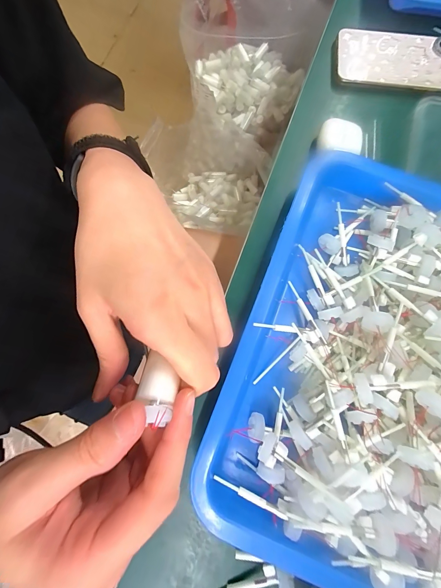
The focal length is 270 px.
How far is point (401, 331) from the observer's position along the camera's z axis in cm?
22.7

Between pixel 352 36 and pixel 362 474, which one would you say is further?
pixel 352 36

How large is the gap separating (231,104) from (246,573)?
0.788 metres

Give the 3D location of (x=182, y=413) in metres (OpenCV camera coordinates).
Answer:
(-0.018, 0.055, 0.139)

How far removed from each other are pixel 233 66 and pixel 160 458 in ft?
2.664

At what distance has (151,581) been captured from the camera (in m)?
0.241

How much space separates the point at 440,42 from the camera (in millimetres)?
289

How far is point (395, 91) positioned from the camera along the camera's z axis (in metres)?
0.286

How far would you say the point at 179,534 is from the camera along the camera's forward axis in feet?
0.794

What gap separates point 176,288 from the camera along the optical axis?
14.0 cm

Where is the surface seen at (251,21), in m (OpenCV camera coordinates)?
(0.079, -0.699, 0.618)

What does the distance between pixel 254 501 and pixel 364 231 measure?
0.812ft

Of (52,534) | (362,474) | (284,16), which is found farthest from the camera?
(284,16)

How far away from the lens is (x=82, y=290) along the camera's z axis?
0.147m

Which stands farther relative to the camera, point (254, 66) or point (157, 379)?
point (254, 66)

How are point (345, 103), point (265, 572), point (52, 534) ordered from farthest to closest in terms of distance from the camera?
1. point (345, 103)
2. point (265, 572)
3. point (52, 534)

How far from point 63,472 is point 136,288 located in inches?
3.23

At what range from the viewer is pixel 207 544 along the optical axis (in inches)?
9.56

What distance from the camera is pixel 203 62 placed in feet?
2.085

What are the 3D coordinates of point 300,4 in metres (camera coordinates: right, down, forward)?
(0.185, -0.675, 0.559)

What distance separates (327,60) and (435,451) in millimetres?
394

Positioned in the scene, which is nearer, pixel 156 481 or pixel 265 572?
pixel 156 481

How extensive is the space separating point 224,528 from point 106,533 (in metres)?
0.126
